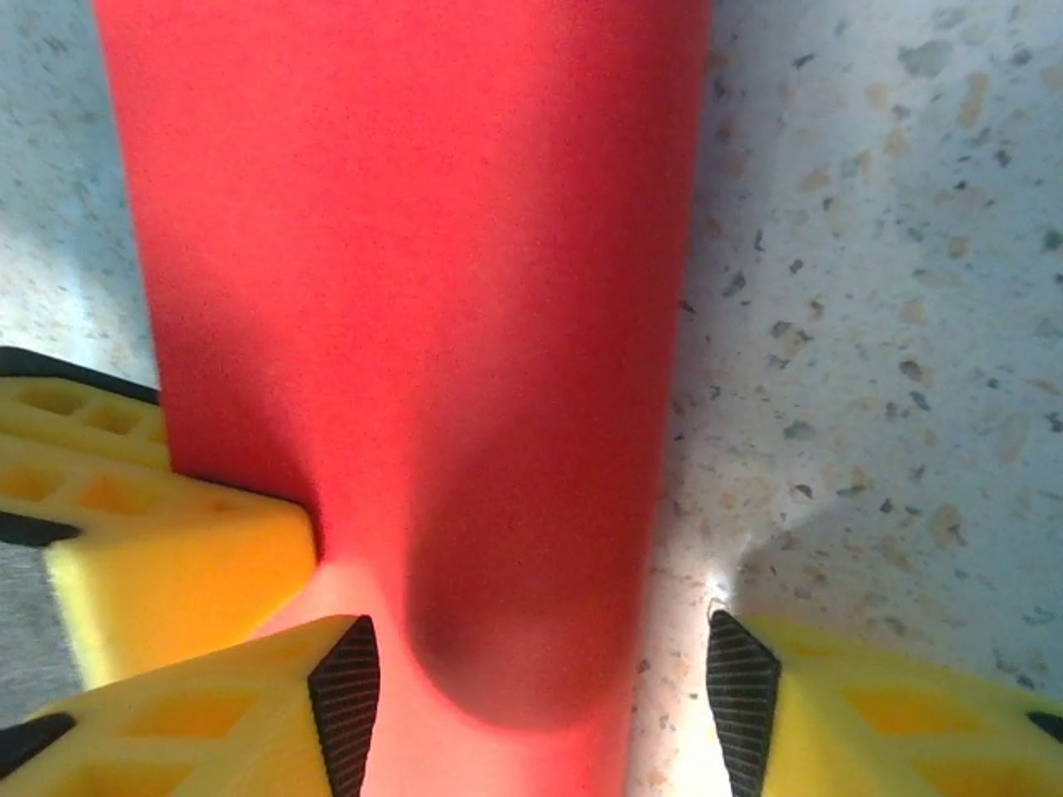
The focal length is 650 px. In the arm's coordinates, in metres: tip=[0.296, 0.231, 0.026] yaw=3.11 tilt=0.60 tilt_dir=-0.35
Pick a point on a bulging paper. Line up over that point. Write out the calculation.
Bulging paper: pixel (416, 301)
Where the gripper would land: (546, 643)
Offset right in the picture ≈ -0.019 m
Offset up in the picture ≈ 0.048 m
Picture right, in the arm's axes = (cos(yaw), sin(yaw)) = (cos(3.11), sin(3.11)) = (-1.000, 0.032)
Picture up, in the arm's axes = (-sin(yaw), cos(yaw)) = (-0.032, -1.000)
Move = offset right · picture right + offset up · picture up = -0.019 · (-1.000, 0.032) + 0.048 · (-0.032, -1.000) = (0.017, -0.049) m
New position = tip + move = (0.296, 0.231) + (0.017, -0.049) = (0.313, 0.182) m
Length of the move = √(0.017² + (-0.049)²) = 0.052 m
Lined up already (within 0.02 m)? 0.052 ≥ 0.02, so no
